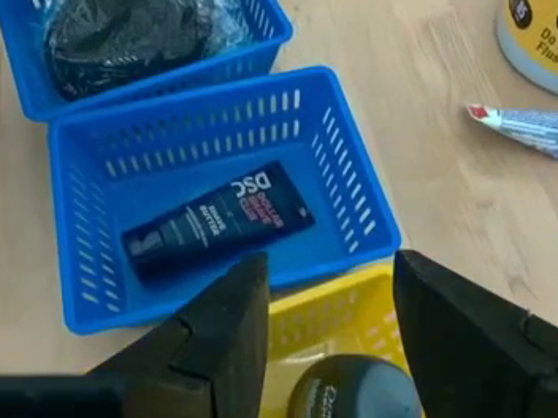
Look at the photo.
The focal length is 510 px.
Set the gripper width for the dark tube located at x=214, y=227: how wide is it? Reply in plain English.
Maybe 35 millimetres.
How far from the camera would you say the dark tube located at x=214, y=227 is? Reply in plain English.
The dark tube located at x=214, y=227 sits about 273 millimetres away.
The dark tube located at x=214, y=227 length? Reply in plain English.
100 millimetres or so.
